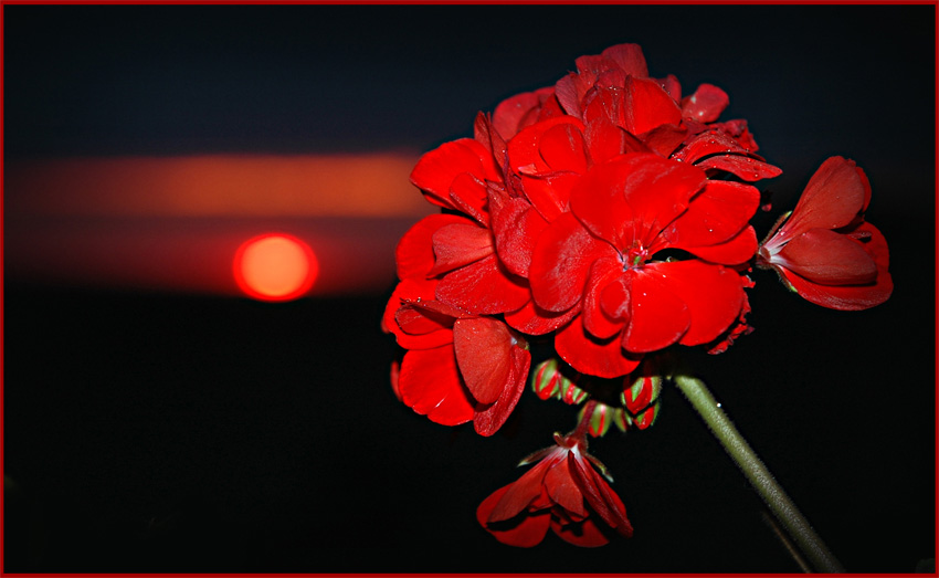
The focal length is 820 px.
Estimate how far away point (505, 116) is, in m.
0.19
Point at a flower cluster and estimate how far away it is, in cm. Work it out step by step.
Location: (599, 265)
Edge pixels: (404, 402), (842, 159)
Span in the image = sqrt((842 - 404)^2 + (402 - 159)^2) = 501 px
Actual span ≈ 9.4 cm
Distance = focal length * actual span / span in the image = 820 * 9.4 / 501 = 15.4 cm
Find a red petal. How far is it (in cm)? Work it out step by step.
Location: (848, 291)
Edge pixels: (801, 296), (887, 271)
Span in the image = sqrt((887 - 801)^2 + (296 - 271)^2) = 90 px
Actual span ≈ 1.8 cm
Distance = focal length * actual span / span in the image = 820 * 1.8 / 90 = 16.4 cm
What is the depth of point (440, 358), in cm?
16.9
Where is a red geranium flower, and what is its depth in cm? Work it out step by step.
Location: (631, 266)
Edge pixels: (556, 335), (746, 185)
Span in the image = sqrt((746 - 556)^2 + (335 - 185)^2) = 242 px
Actual span ≈ 4.3 cm
Distance = focal length * actual span / span in the image = 820 * 4.3 / 242 = 14.6 cm
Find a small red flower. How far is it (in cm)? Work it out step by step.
Location: (832, 242)
Edge pixels: (825, 160), (837, 308)
Span in the image = sqrt((837 - 825)^2 + (308 - 160)^2) = 148 px
Actual span ≈ 3.0 cm
Distance = focal length * actual span / span in the image = 820 * 3.0 / 148 = 16.6 cm
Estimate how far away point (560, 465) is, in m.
0.18
